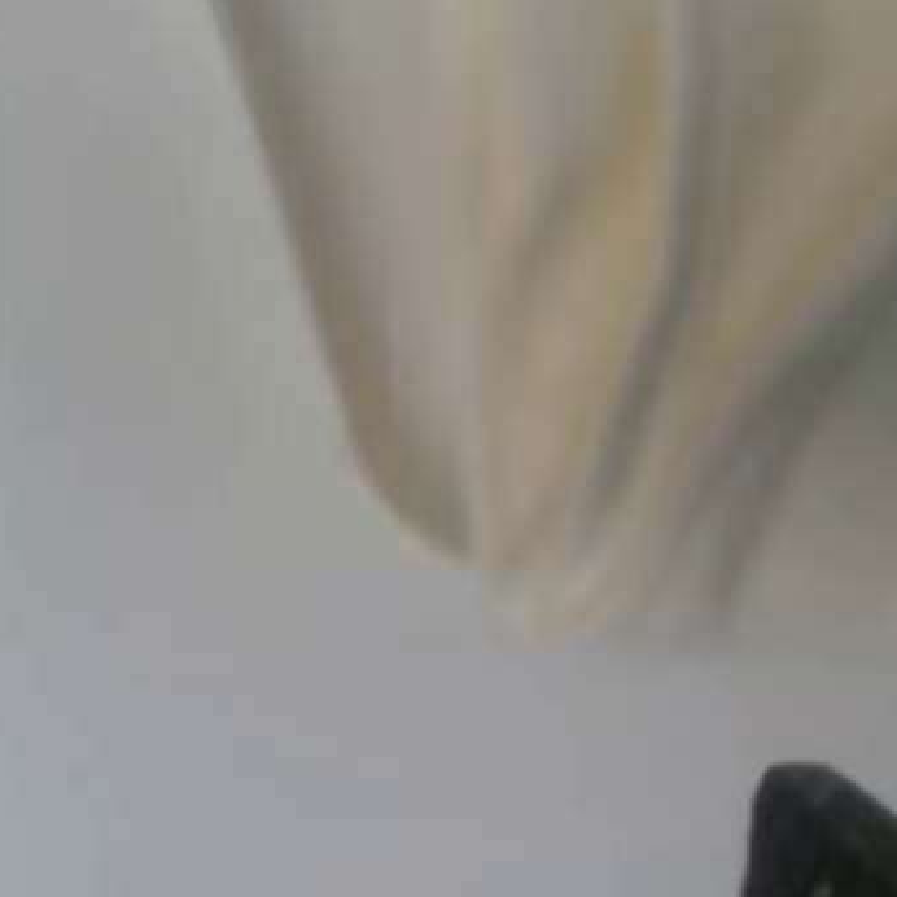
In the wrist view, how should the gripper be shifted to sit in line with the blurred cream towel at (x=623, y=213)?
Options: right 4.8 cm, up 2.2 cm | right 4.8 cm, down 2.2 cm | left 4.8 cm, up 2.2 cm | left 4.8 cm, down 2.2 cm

right 4.8 cm, up 2.2 cm

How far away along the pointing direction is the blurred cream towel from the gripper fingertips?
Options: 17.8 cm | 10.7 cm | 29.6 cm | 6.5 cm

10.7 cm

